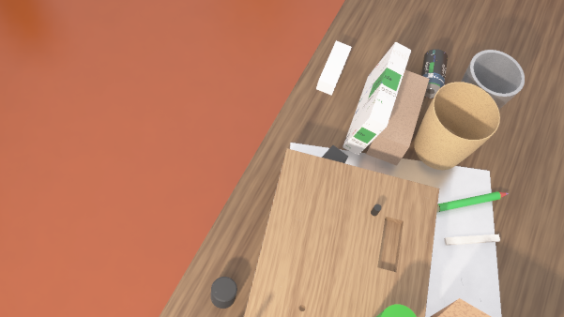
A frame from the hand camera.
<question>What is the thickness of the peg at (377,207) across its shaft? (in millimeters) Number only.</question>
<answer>9</answer>
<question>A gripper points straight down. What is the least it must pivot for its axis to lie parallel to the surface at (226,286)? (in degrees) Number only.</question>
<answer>90</answer>
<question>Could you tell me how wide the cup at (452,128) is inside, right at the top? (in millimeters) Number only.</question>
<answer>81</answer>
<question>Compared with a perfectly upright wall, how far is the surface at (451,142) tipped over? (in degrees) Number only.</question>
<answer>3</answer>
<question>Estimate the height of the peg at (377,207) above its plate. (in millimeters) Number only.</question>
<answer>14</answer>
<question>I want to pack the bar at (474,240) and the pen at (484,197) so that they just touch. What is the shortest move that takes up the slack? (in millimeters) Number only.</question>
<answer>34</answer>
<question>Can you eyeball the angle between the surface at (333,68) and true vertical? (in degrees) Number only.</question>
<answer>90</answer>
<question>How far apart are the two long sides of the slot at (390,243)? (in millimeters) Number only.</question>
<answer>22</answer>
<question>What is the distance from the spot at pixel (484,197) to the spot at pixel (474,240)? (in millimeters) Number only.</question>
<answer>61</answer>
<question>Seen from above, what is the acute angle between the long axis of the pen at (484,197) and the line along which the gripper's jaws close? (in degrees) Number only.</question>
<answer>13</answer>
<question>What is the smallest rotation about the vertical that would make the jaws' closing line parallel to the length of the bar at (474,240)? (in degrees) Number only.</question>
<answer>4</answer>
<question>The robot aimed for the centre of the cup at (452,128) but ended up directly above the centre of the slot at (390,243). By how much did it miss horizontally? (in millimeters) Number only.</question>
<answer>188</answer>
